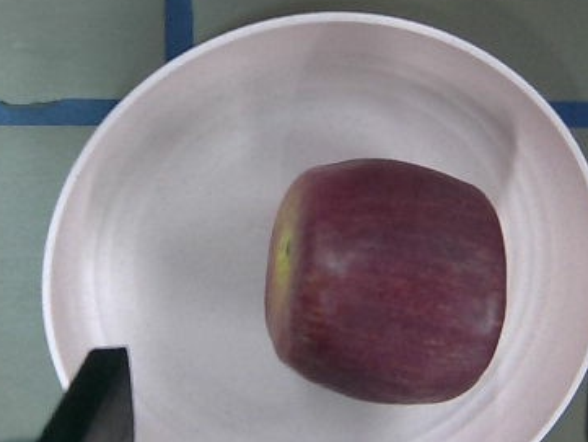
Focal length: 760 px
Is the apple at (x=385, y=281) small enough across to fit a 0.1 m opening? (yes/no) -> yes
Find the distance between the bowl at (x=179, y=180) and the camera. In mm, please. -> 271 mm
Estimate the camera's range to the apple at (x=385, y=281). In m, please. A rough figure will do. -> 0.21 m
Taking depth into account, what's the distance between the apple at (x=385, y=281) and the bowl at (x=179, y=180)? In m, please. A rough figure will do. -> 0.10 m
